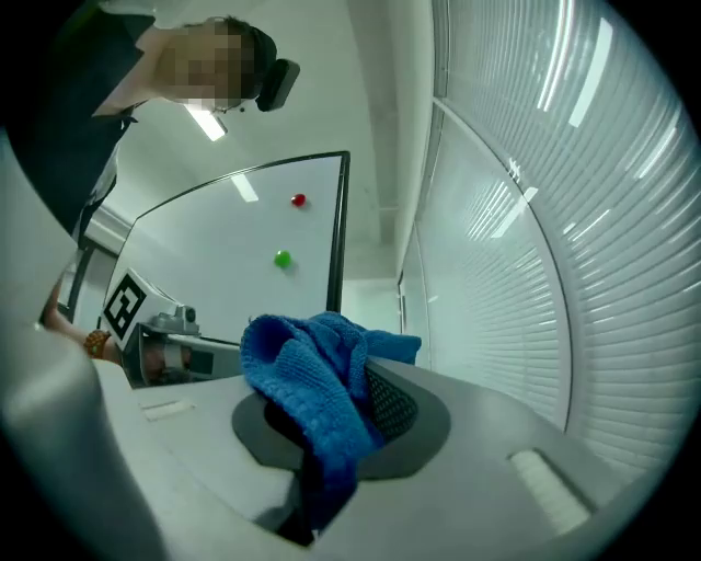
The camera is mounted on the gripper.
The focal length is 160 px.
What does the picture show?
A fisheye view from a gripper holding a bunched-up piece of fabric, with a person, a whiteboard and a wall of glass panels and blinds behind it.

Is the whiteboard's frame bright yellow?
No, the whiteboard's frame is dark.

Of the cloth seen at [313, 378] and point [282, 132], which one is farther from the camera?
point [282, 132]

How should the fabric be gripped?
Pinch a fold of it firmly between the jaws, since it is soft and can slip.

